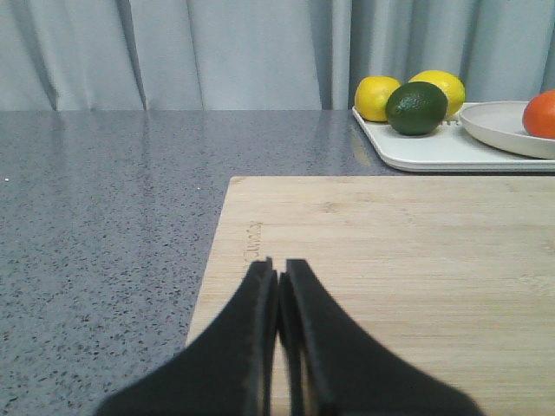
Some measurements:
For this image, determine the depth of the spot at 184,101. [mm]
About 676 mm
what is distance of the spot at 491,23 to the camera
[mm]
About 671 mm
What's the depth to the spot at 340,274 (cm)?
About 24.2 cm
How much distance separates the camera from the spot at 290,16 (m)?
About 0.632 m
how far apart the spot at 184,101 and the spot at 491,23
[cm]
About 49.7 cm
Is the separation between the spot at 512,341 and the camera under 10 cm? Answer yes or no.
No
